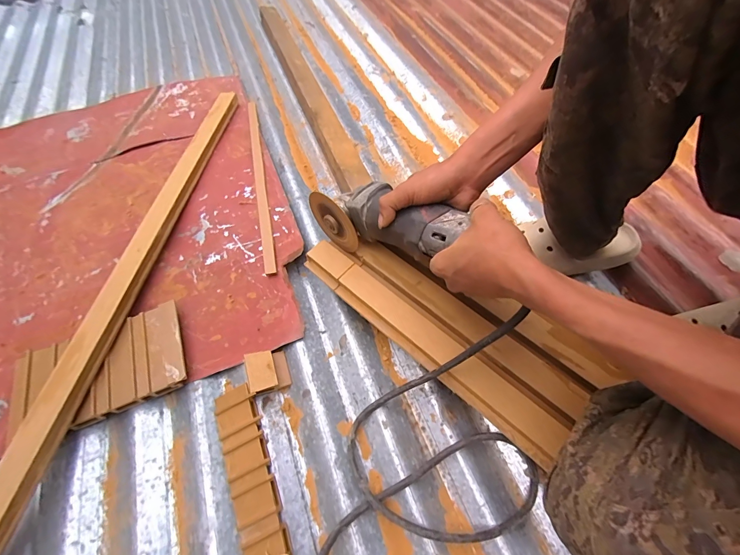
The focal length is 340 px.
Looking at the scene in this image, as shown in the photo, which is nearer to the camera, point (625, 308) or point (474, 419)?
point (625, 308)

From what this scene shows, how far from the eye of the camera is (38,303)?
0.540 meters

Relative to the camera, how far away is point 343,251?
19.73 inches

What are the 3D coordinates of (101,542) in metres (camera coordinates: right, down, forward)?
(-0.310, 0.306, 0.388)

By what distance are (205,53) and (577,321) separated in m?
1.172

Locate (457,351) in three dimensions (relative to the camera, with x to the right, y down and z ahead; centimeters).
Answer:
(10.7, 9.1, 41.2)

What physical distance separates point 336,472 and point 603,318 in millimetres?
338

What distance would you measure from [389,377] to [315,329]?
0.446 feet

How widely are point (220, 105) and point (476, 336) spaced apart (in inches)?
29.66

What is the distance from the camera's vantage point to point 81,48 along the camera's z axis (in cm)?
103.4

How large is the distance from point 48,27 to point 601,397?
1.846 meters

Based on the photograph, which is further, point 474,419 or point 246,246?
point 246,246

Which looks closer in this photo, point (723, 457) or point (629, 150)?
point (723, 457)

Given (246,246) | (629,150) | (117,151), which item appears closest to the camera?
(629,150)

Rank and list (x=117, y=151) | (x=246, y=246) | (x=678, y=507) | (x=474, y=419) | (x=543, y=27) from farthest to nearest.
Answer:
1. (x=543, y=27)
2. (x=117, y=151)
3. (x=246, y=246)
4. (x=474, y=419)
5. (x=678, y=507)

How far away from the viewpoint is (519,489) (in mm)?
404

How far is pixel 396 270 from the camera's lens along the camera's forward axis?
481 mm

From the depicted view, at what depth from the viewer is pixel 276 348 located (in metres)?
0.491

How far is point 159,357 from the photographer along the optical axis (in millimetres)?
465

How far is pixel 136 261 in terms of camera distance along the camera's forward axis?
0.535 meters

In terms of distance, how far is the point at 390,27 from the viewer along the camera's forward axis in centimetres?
98.2

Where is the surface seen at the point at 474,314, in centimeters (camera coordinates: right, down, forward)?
(13.5, 4.8, 43.5)

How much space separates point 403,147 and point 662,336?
0.601 meters
